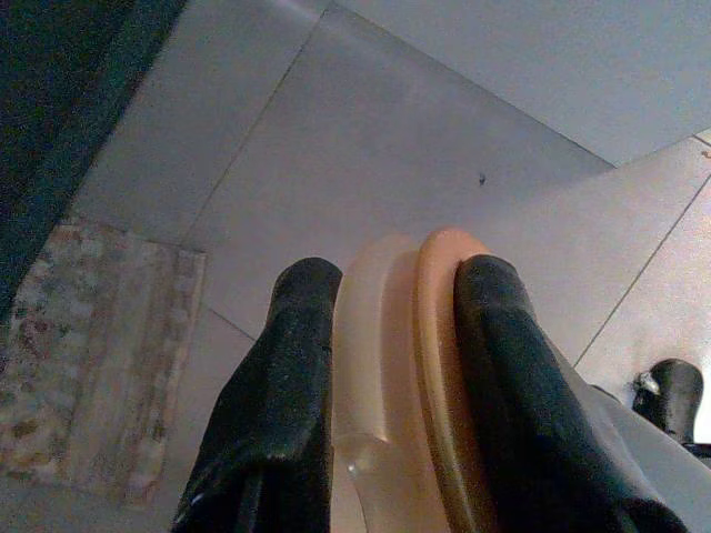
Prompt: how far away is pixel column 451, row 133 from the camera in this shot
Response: Approximately 63.2 centimeters.

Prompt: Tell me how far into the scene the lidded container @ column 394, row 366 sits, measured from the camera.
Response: Approximately 7.2 centimeters.

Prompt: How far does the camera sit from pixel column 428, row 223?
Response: Approximately 63.7 centimeters.

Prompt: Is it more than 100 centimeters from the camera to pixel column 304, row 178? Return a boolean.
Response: False

